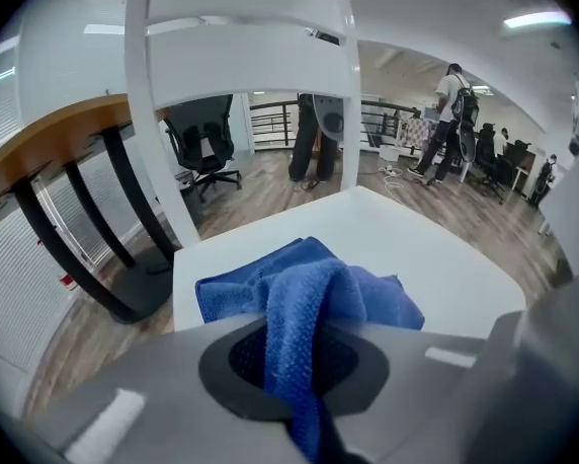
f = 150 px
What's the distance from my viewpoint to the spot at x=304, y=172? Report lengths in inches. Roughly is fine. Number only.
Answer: 60
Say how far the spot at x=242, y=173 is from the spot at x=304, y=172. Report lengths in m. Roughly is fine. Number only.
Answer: 0.87
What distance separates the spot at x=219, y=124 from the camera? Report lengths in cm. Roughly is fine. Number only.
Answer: 100
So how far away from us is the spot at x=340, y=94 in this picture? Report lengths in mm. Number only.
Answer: 207
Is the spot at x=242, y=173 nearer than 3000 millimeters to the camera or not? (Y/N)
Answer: Y
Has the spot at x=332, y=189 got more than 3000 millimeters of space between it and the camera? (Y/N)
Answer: N
